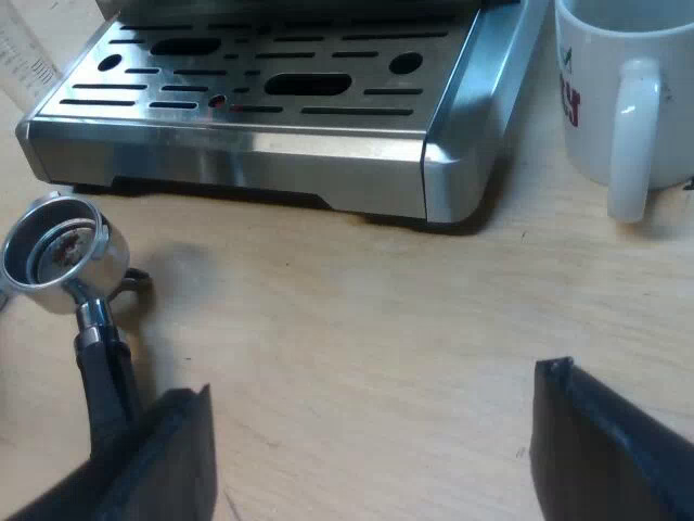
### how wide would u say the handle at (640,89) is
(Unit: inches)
About 0.6 inches.

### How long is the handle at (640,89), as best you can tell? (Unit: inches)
Approximately 2.8 inches.

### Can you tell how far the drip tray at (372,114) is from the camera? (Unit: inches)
It's roughly 14.0 inches from the lens.

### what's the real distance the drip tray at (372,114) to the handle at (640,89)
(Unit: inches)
Close to 5.3 inches.

